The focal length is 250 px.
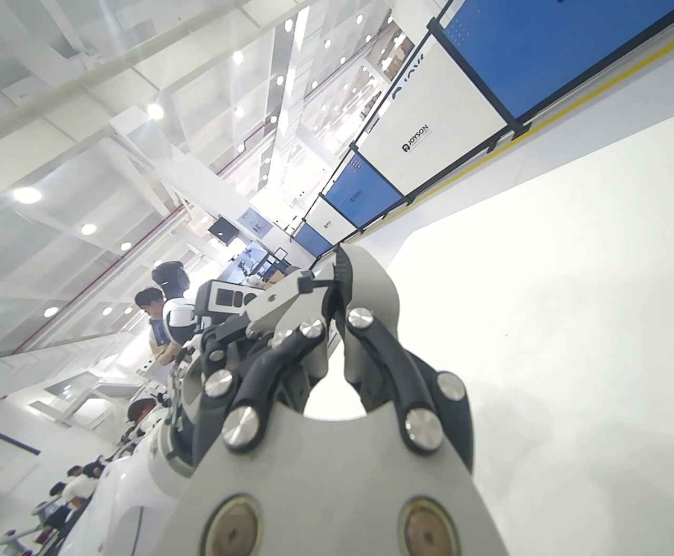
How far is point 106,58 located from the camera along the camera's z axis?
459.7 centimetres

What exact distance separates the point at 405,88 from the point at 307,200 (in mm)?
5305

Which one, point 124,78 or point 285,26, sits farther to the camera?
point 285,26

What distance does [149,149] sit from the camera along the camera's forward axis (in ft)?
15.64

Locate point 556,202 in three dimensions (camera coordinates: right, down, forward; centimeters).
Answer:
(30.3, -9.1, 33.5)

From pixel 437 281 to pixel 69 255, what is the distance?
8.27 m

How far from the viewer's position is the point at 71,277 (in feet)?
18.83

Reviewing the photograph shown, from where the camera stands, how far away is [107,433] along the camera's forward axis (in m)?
5.43

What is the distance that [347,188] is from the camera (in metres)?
3.58

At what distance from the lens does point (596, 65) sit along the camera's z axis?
1498 mm

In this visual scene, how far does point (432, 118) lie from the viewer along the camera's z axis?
2232mm

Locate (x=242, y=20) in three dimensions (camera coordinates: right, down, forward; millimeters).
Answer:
(-2335, -5781, 5490)

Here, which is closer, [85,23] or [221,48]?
[85,23]

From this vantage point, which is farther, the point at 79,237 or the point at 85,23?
the point at 79,237

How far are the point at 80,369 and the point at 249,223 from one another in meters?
6.13

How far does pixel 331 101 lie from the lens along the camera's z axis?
703.6cm

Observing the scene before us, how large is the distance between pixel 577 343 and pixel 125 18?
7.79m
